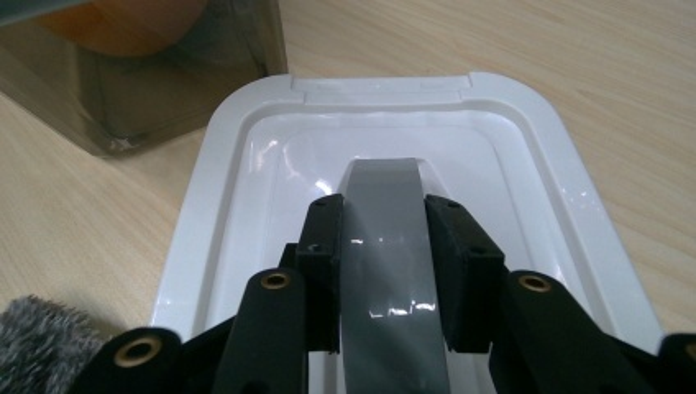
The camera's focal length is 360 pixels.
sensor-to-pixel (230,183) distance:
6.2 inches
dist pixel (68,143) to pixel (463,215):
9.1 inches
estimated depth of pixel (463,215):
3.5 inches
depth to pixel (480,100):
7.0 inches
